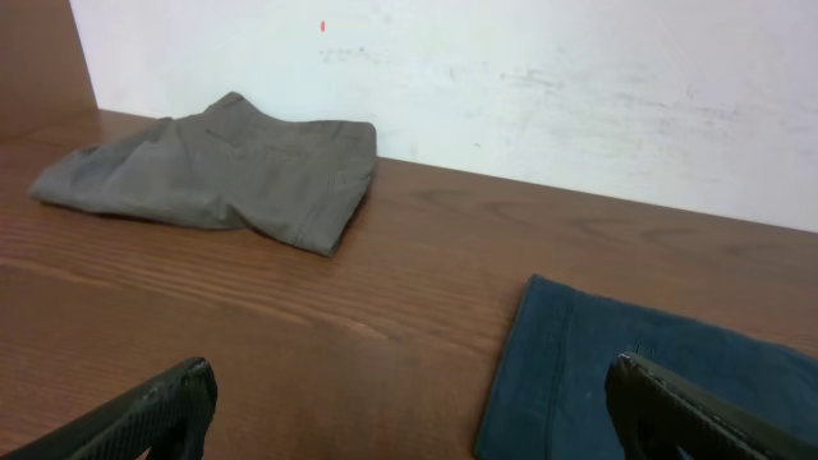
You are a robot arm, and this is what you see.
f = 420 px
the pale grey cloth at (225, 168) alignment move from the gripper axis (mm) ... left: 209, down: 68
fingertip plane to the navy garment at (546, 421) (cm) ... 11.7
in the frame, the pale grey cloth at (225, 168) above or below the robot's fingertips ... above
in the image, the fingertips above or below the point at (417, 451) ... above
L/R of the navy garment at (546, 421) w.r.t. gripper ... right
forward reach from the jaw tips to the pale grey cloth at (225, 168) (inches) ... 14.8
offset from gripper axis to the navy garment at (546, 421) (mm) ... right: 89, down: 158
